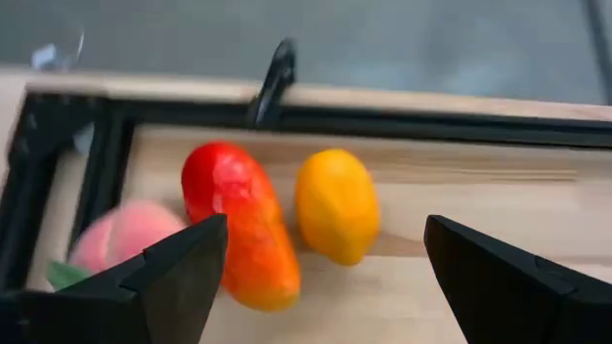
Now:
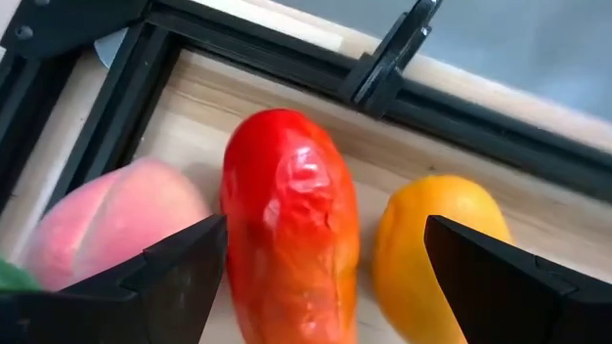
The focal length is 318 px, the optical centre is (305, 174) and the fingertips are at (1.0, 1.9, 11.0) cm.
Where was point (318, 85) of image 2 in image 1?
[230, 122]
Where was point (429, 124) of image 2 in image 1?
[307, 126]
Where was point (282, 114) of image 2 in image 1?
[211, 145]
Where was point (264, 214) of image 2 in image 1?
[215, 204]
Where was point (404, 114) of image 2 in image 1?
[289, 125]
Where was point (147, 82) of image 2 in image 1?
[117, 153]
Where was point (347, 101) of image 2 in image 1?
[251, 127]
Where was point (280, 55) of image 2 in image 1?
[201, 112]
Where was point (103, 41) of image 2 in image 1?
[80, 133]
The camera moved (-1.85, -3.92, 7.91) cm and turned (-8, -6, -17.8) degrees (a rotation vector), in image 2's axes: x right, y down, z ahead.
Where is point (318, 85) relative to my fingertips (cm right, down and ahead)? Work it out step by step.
Same point in image 1: (230, 122)
Lens distortion: small
Corrected for the turn = (230, 122) rotated by (8, 6, 17.8) degrees = (289, 61)
Shift in x = 289 - 318 = -29 px
Pixels from centre = 289 - 305 = -16 px
Depth = (focal length × move right - pixels from centre × move ahead) / shift = (318 × (-1.85) - (-16) × 7.91) / (-29) = (-588.3 - (-126.56)) / (-29) = -461.74 / (-29) = 15.9 cm
Right of the camera = (x - centre x) × depth / focal length = (318 - 305) × 15.9 / 318 = 0.7 cm
Down from the camera = (y - centre y) × depth / focal length = (85 - 174) × 15.9 / 318 = -4.5 cm
From the fingertips = (right, down, depth) - fingertips = (0.7, -4.5, 15.9) - (1.0, 1.9, 11.0) = (-0.3, -6.4, 4.9) cm
Would closing now pinch that exact spot? no
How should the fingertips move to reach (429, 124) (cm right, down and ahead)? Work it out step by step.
Same point in image 1: (307, 126)
Lens distortion: small
Corrected for the turn = (307, 126) rotated by (8, 6, 17.8) degrees = (363, 88)
Shift in x = 363 - 429 = -66 px
Pixels from centre = 363 - 305 = 58 px
Depth = (focal length × move right - pixels from centre × move ahead) / shift = (318 × (-1.85) - 58 × 7.91) / (-66) = (-588.3 - 458.78) / (-66) = -1047.08 / (-66) = 15.9 cm
Right of the camera = (x - centre x) × depth / focal length = (429 - 305) × 15.9 / 318 = 6.2 cm
Down from the camera = (y - centre y) × depth / focal length = (124 - 174) × 15.9 / 318 = -2.5 cm
From the fingertips = (right, down, depth) - fingertips = (6.2, -2.5, 15.9) - (1.0, 1.9, 11.0) = (5.2, -4.4, 4.9) cm
Would closing now pinch that exact spot? no
